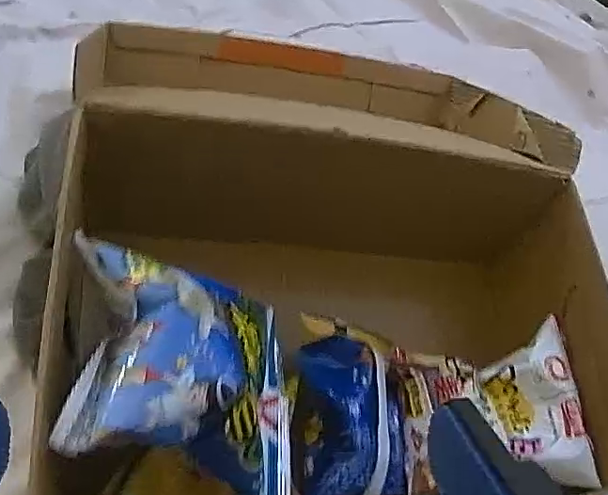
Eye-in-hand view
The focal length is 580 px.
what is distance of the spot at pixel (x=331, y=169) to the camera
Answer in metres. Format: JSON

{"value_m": 0.297}

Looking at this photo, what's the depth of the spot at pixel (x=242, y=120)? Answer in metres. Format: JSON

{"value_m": 0.262}

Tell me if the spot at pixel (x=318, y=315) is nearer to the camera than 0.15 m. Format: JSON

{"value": false}

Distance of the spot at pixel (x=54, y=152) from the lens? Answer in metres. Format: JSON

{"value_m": 0.340}

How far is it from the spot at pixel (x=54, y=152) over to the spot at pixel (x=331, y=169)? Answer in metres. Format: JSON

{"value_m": 0.178}

